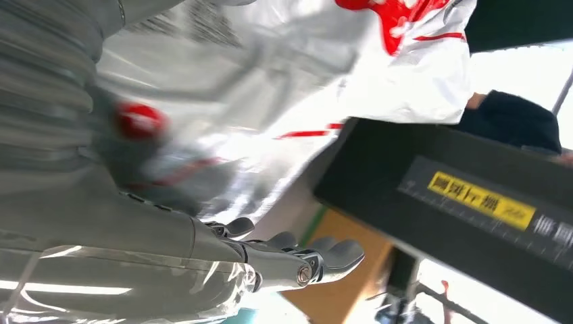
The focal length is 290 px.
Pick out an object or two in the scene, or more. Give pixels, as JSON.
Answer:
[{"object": "package", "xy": [290, 94]}]

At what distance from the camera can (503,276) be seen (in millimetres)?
277
